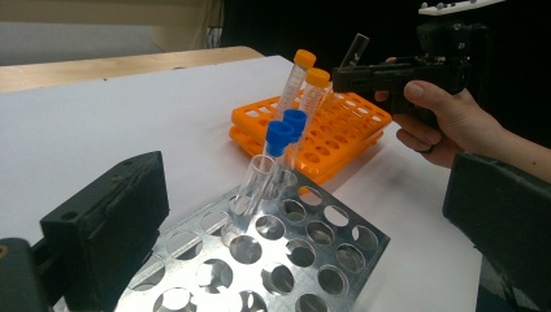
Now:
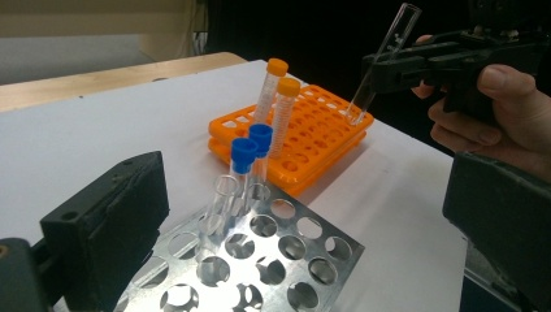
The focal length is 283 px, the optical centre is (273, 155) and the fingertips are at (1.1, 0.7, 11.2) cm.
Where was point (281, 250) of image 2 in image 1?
[309, 234]
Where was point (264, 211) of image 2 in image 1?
[292, 196]
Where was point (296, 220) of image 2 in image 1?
[323, 207]
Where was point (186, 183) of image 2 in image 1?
[205, 170]
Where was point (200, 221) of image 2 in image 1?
[230, 201]
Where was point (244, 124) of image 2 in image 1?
[267, 114]
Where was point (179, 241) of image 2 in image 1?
[211, 218]
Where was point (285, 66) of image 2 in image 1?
[313, 58]
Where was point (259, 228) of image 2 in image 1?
[286, 213]
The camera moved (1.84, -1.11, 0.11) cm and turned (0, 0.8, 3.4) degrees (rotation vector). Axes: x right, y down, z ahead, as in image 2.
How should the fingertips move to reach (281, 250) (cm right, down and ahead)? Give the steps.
In image 1: (309, 234)
Lens distortion: small
Without the rotation = (309, 234) rotated by (0, -0.8, -3.4) degrees = (310, 232)
Disparity in x = 310 − 281 = 29 px
Pixels from centre = 310 − 273 = 37 px
Depth = (focal length × move right − pixels from centre × move ahead) ÷ disparity = (283 × 1.84 − 37 × 0.11) ÷ 29 = (520.72 − 4.07) ÷ 29 = 516.65 ÷ 29 = 17.8 cm
Right of the camera = (x − centre x) × depth ÷ focal length = (281 − 273) × 17.8 ÷ 283 = 0.5 cm
Down from the camera = (y − centre y) × depth ÷ focal length = (250 − 155) × 17.8 ÷ 283 = 6.0 cm
From the fingertips = (right, down, depth) − fingertips = (0.5, 6.0, 17.8) − (1.1, 0.7, 11.2) = (-0.6, 5.3, 6.6) cm
If I closed now, would that point be between the fingertips? no
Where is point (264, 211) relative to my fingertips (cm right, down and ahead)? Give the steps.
In image 1: (292, 196)
Lens distortion: small
Without the rotation = (292, 196) rotated by (0, -0.8, -3.4) degrees = (290, 195)
Disparity in x = 290 − 264 = 26 px
Pixels from centre = 290 − 273 = 17 px
Depth = (focal length × move right − pixels from centre × move ahead) ÷ disparity = (283 × 1.84 − 17 × 0.11) ÷ 26 = (520.72 − 1.87) ÷ 26 = 518.85 ÷ 26 = 20.0 cm
Right of the camera = (x − centre x) × depth ÷ focal length = (264 − 273) × 20.0 ÷ 283 = -0.6 cm
Down from the camera = (y − centre y) × depth ÷ focal length = (211 − 155) × 20.0 ÷ 283 = 4.0 cm
From the fingertips = (right, down, depth) − fingertips = (-0.6, 4.0, 20.0) − (1.1, 0.7, 11.2) = (-1.7, 3.3, 8.8) cm
If I closed now, would that point be between the fingertips? no
